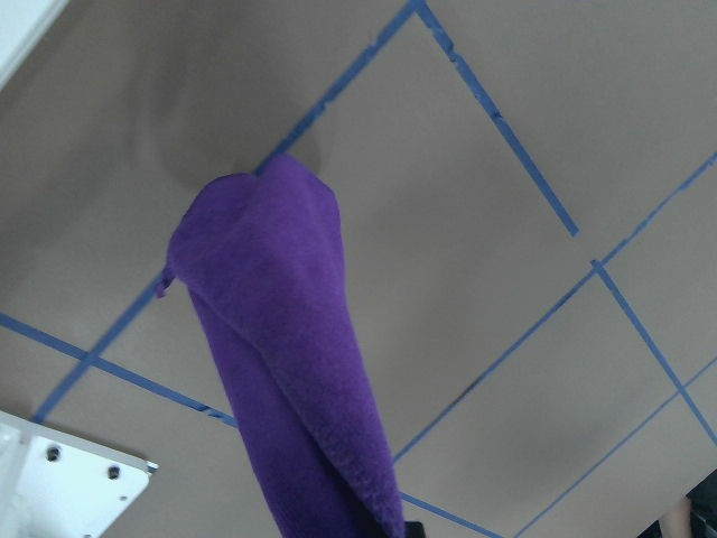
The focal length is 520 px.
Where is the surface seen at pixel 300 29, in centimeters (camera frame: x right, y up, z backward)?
(-4.2, 17.6, -37.8)

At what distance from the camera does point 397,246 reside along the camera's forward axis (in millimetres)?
507

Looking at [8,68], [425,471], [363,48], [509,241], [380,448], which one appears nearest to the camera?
[380,448]

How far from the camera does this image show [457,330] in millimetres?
600

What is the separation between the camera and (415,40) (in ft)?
1.35

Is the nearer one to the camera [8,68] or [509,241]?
[8,68]

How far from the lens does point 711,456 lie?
1.09 metres

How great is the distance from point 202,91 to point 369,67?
0.425 feet

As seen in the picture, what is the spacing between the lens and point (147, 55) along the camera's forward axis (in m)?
0.35

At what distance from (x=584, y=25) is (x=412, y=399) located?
0.43 m

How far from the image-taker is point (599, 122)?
1.719ft

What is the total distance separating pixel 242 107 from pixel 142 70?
0.234ft

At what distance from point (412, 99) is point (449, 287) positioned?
0.21 meters

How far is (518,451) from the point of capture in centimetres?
77.8

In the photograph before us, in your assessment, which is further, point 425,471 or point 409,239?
point 425,471

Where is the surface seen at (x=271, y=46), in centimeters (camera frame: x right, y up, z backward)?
(-6.3, 16.3, -37.6)

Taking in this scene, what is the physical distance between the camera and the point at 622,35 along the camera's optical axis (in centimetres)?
48.1

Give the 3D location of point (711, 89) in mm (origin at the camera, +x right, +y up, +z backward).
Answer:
(380, 197, -558)

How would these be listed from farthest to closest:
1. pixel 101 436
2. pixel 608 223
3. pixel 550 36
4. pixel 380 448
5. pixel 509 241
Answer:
pixel 608 223, pixel 509 241, pixel 101 436, pixel 550 36, pixel 380 448

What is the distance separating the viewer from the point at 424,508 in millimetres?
758

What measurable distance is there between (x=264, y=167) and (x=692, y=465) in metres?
1.12

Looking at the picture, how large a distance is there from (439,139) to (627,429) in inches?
26.79

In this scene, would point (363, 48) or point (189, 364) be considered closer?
point (363, 48)
